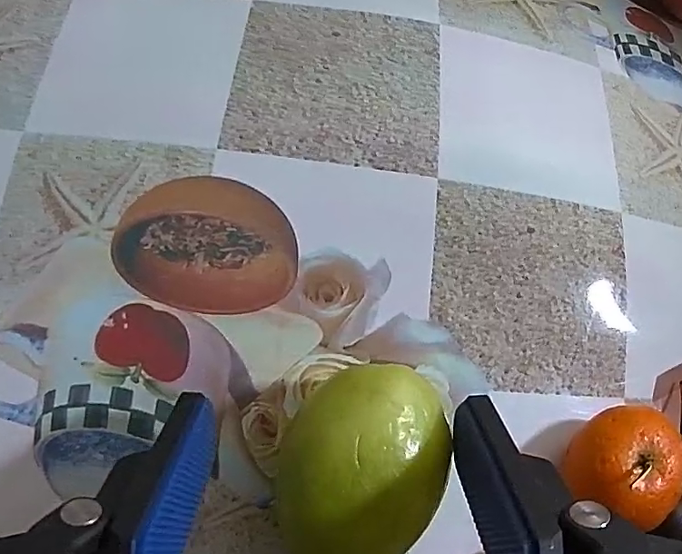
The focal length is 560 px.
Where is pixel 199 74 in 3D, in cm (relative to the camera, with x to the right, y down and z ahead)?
(-4.6, -6.5, 16.8)

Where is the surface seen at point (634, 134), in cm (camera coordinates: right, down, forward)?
(11.1, -5.3, 18.5)

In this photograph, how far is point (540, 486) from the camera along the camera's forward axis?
0.082 meters

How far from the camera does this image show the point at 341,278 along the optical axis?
0.516ft

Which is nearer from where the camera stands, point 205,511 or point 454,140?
point 205,511

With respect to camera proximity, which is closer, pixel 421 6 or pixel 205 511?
pixel 205 511

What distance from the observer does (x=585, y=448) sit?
133mm

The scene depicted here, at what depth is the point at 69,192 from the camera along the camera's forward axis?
0.505 ft

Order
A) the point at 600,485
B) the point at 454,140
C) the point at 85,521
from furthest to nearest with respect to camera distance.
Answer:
the point at 454,140
the point at 600,485
the point at 85,521

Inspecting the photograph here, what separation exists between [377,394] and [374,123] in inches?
3.61

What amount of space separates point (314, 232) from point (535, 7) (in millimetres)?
135

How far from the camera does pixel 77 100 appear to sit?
0.529 feet

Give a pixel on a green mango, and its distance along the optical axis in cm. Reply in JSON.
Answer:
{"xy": [361, 475], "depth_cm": 10.7}

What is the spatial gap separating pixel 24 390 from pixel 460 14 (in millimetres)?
194

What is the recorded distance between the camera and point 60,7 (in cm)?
16.9

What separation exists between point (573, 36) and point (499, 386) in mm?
142

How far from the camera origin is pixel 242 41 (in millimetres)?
174

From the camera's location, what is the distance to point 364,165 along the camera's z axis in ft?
0.546
